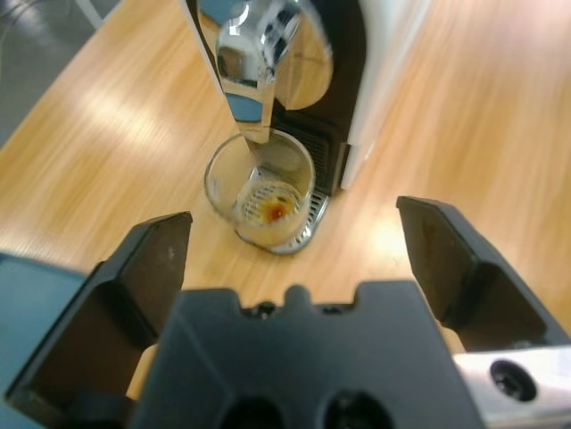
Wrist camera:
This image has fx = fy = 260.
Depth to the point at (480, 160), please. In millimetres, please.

283

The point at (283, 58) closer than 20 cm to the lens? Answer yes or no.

yes

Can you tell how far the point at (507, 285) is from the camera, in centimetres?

6.7

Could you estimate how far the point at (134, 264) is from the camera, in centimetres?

7.8

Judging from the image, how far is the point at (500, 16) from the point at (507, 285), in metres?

0.457

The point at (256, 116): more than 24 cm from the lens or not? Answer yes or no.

no

